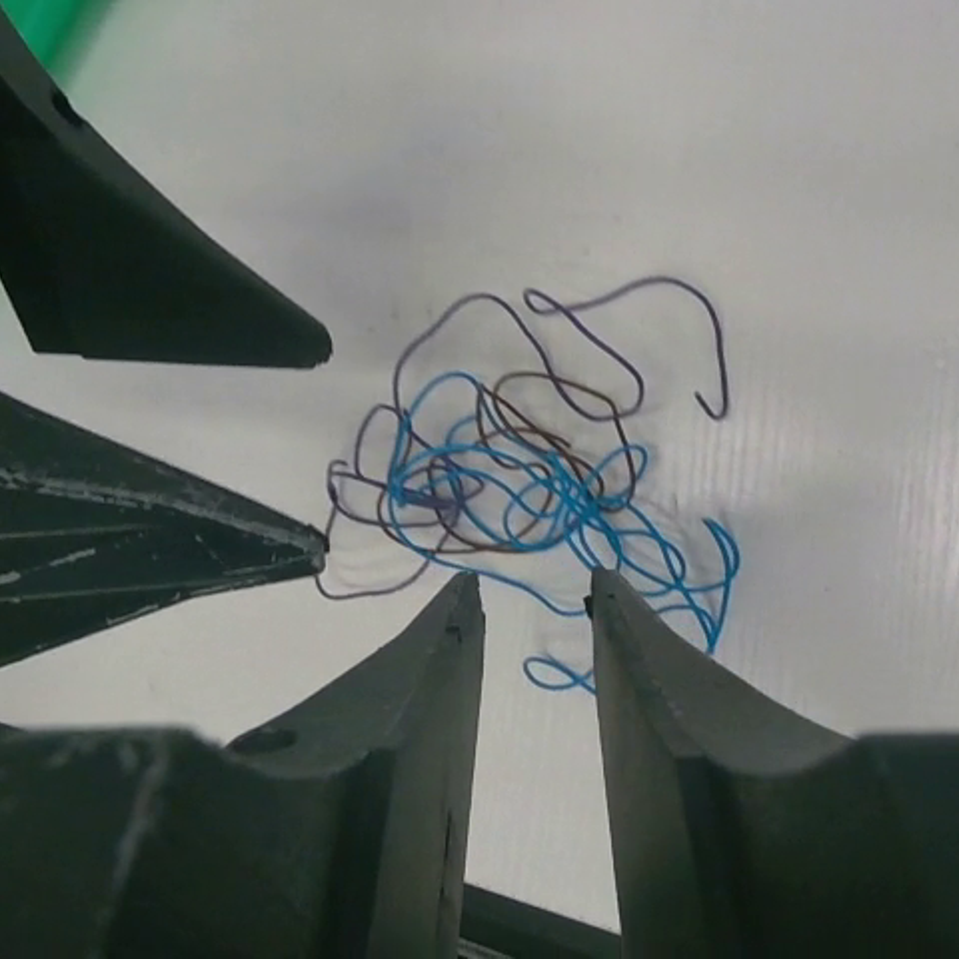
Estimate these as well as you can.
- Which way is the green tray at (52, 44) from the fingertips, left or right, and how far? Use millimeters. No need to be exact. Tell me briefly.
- Best guess: 238mm to the left.
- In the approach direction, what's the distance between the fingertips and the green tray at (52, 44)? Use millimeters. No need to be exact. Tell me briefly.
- Something like 326mm.
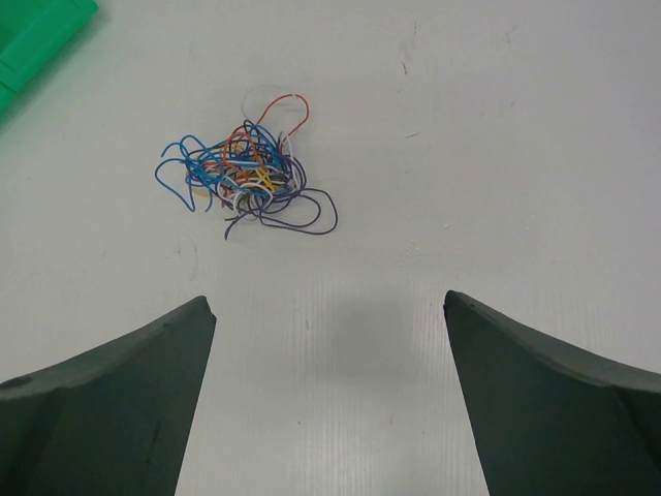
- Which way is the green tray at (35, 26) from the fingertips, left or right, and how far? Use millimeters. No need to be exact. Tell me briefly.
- Best guess: 285mm to the left.
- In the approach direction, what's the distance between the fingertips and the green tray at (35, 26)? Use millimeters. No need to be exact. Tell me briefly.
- Something like 333mm.
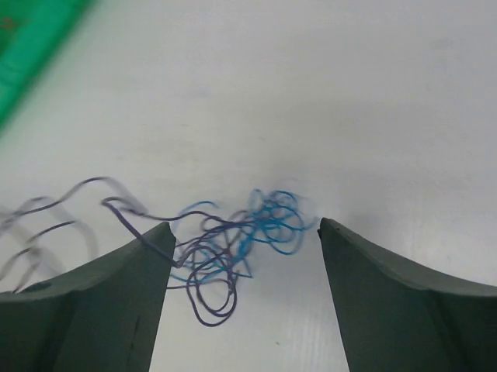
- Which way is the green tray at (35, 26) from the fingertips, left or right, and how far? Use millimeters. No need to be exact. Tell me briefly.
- Best guess: 242mm to the left.
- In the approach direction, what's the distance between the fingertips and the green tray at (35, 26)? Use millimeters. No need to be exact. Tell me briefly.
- Something like 279mm.
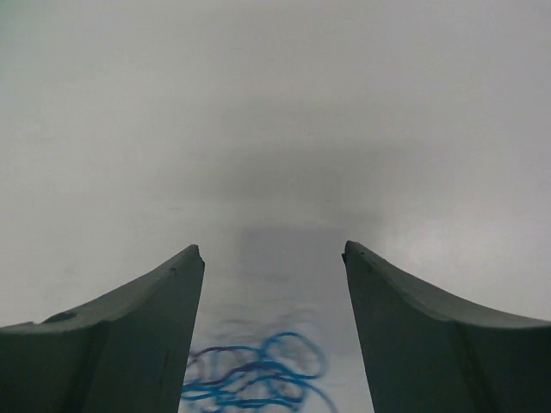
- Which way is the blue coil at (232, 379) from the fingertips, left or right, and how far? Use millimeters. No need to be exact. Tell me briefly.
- Best guess: 24mm to the left.
